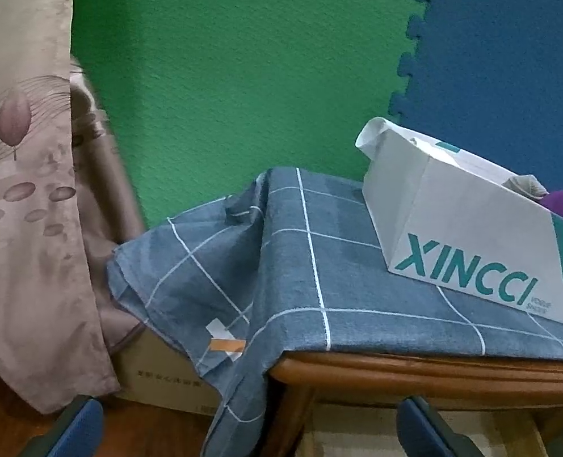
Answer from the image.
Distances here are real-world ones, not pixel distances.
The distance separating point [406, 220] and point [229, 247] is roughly 28.0 centimetres.
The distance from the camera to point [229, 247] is 49.9 centimetres.
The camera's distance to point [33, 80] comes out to 39.4 centimetres.
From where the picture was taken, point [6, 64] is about 35.3 centimetres away.
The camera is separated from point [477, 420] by 42.2 centimetres.
